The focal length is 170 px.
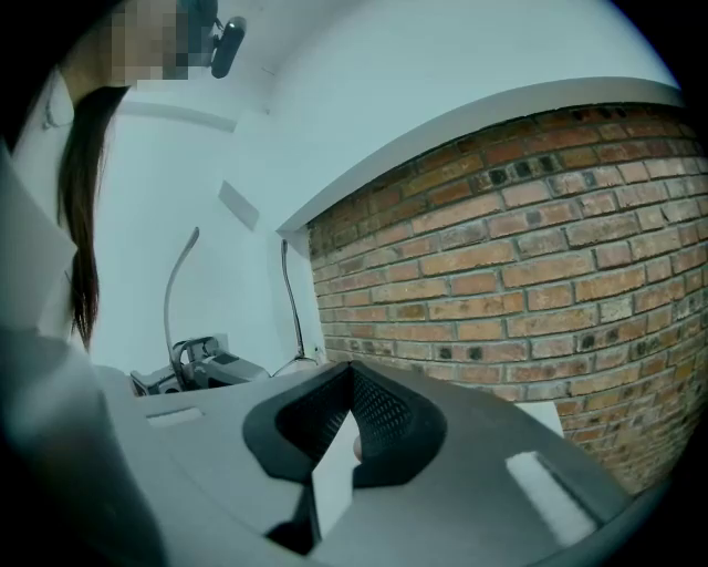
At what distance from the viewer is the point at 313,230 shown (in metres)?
0.729

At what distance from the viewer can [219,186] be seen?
0.567 meters

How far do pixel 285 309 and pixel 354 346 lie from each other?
1.019 feet

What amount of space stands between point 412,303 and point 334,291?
12.41 inches

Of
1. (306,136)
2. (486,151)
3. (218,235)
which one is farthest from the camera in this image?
(218,235)

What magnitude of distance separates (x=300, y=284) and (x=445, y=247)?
56.9 cm

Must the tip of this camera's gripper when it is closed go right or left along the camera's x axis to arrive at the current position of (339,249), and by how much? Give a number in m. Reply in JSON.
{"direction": "left", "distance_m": 0.054}

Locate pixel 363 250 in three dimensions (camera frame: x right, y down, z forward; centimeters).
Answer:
(2.9, -10.0, 55.4)

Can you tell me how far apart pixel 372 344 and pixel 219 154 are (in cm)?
109.8

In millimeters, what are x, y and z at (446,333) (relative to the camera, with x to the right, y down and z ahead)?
(238, 139, 393)

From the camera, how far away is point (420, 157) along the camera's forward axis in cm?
40.4

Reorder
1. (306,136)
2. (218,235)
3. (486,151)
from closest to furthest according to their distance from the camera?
1. (486,151)
2. (306,136)
3. (218,235)

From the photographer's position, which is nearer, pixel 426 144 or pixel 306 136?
pixel 426 144

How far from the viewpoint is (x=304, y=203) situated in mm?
511

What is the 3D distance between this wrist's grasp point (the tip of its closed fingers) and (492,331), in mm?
401

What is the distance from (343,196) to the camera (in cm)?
52.6

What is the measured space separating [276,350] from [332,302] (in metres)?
0.315

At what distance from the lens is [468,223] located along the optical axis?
350 mm

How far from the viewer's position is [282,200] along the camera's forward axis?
1.874 feet

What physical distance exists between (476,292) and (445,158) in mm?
364

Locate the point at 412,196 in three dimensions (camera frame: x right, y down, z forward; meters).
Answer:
(0.164, -0.240, 0.435)

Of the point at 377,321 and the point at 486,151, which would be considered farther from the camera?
the point at 377,321

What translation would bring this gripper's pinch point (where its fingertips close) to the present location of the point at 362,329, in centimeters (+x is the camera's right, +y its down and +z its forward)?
(3.3, 11.9, 46.6)

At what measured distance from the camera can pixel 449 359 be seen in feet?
1.265

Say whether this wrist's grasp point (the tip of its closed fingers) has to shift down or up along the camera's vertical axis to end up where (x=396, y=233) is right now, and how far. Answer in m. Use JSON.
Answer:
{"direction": "up", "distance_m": 0.193}

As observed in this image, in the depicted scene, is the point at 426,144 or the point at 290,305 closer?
the point at 426,144

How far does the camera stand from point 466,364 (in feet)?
1.172
